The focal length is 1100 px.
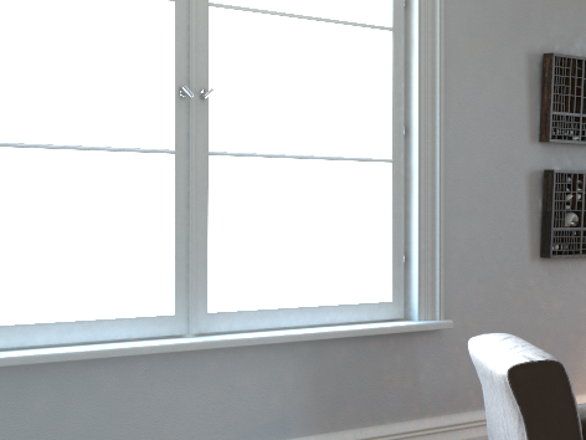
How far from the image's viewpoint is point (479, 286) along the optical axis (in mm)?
5053

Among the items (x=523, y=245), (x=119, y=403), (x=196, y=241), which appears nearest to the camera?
(x=119, y=403)

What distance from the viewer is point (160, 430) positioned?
393 centimetres

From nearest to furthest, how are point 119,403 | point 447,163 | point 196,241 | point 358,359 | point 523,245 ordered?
point 119,403 → point 196,241 → point 358,359 → point 447,163 → point 523,245

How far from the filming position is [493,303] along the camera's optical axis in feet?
16.8

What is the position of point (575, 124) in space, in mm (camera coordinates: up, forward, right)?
(453, 5413, 1336)

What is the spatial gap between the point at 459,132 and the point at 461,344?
3.08ft

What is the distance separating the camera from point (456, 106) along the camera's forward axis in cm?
495

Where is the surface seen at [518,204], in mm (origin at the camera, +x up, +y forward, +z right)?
(72, 5226, 1033)

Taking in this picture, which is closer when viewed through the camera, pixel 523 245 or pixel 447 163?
pixel 447 163

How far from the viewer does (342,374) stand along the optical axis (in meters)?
4.50

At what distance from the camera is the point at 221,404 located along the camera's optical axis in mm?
4106

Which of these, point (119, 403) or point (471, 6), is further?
point (471, 6)

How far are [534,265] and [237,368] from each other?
1.79 m

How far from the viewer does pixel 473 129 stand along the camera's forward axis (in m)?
5.02

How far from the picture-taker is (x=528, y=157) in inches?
208

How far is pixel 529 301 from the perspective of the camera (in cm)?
528

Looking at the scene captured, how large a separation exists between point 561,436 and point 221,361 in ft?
4.18

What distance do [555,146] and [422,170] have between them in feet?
3.08

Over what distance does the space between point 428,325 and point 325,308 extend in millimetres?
508

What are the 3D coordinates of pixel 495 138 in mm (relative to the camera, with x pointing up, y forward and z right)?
(370, 5121, 914)

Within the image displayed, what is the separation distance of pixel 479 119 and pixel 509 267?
70 centimetres
